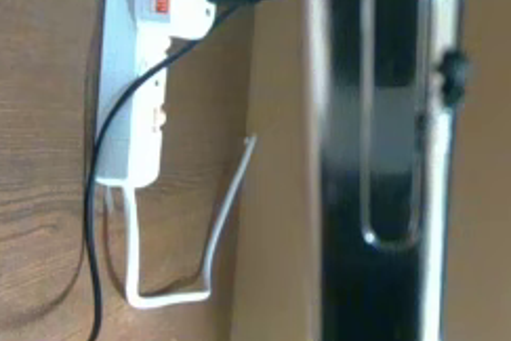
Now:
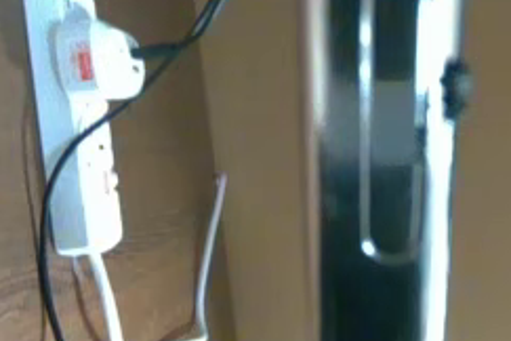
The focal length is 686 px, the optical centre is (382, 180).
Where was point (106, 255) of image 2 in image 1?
[138, 192]
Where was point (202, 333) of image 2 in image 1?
[206, 287]
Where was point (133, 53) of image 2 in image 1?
out of view
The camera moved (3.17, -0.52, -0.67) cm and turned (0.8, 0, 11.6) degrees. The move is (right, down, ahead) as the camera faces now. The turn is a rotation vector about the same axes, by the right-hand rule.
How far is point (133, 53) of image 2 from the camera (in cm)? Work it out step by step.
In image 1: out of view, so can't triangulate
Depth by eye ~ 46.5 cm
